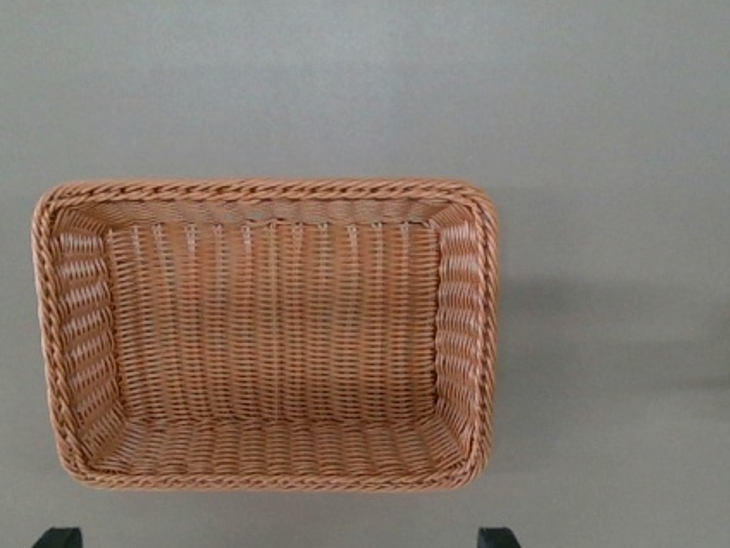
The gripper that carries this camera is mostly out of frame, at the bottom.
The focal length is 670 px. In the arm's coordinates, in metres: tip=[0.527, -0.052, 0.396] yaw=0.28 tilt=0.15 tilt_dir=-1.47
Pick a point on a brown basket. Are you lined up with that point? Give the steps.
Brown basket: pixel (252, 333)
Spot straight below the gripper: (323, 253)
Offset right in the picture ≈ -0.061 m
Offset up in the picture ≈ -0.066 m
Picture right, in the arm's axes = (cos(yaw), sin(yaw)) = (cos(0.28), sin(0.28)) = (0.961, 0.276)
Picture up, in the arm's axes = (-sin(yaw), cos(yaw)) = (-0.276, 0.961)
Move = offset right × picture right + offset up × picture up = -0.061 × (0.961, 0.276) + (-0.066) × (-0.276, 0.961) = (-0.040, -0.080) m
Target = tip + move = (0.527, -0.052) + (-0.040, -0.080) = (0.487, -0.132) m
Distance to move = √((-0.040)² + (-0.080)²) = 0.089 m
Lined up (within 0.02 m)? 0.089 ≥ 0.02, so no
